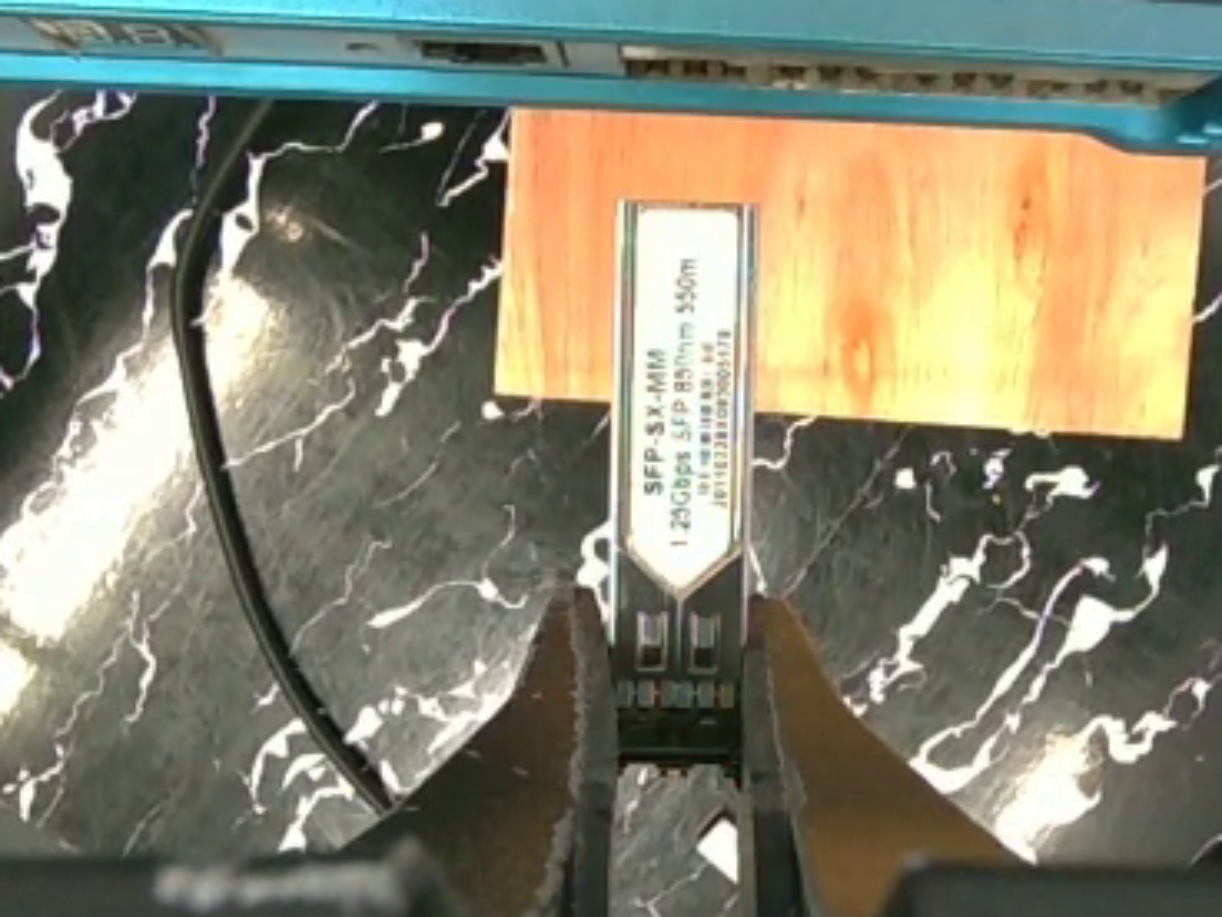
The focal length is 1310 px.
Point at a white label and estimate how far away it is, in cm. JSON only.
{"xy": [682, 440], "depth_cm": 12.7}
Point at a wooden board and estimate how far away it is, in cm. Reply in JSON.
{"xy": [958, 277], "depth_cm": 41.3}
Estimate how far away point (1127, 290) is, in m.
0.417
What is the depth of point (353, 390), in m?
0.416
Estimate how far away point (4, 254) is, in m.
0.406
